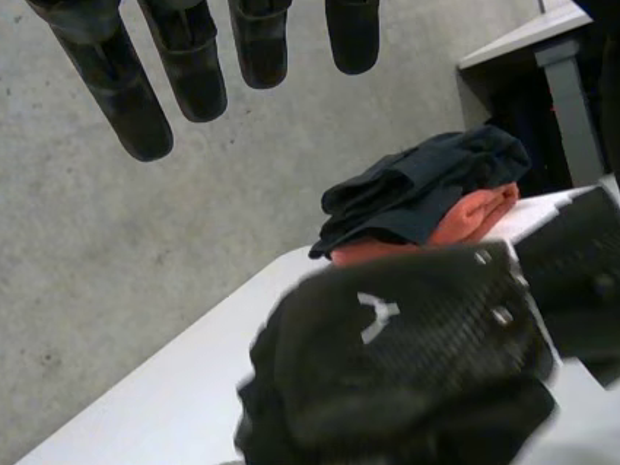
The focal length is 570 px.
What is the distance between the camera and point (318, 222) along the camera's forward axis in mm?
1126

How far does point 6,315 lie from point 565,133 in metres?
1.494

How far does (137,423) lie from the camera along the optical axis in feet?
1.968

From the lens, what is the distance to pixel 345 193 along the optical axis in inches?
27.59

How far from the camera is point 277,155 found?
1.069 meters

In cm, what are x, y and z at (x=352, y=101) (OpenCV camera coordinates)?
(9.6, -28.6, 128.0)

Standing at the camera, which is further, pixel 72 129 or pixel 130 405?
pixel 72 129

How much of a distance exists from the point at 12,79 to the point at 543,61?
137.5 centimetres

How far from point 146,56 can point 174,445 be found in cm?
59.1

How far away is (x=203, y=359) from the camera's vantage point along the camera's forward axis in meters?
0.700

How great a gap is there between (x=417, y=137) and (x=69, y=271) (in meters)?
0.988

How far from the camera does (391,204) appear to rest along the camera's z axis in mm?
646

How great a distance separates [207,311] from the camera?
0.888 meters

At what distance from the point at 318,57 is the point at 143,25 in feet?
1.375

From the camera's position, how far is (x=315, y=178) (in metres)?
1.139

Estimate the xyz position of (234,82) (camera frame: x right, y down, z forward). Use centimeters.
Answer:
(-12.5, -25.3, 101.1)

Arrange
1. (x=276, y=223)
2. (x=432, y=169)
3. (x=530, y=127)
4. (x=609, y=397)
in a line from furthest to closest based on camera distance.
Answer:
(x=530, y=127) > (x=276, y=223) > (x=432, y=169) > (x=609, y=397)

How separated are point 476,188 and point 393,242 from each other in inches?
4.69

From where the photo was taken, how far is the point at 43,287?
713 millimetres

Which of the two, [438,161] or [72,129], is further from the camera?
[72,129]

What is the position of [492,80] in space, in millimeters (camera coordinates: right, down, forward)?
(610, -506, 1898)

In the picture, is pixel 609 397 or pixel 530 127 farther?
pixel 530 127

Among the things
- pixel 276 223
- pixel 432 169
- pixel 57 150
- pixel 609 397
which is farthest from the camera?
pixel 276 223
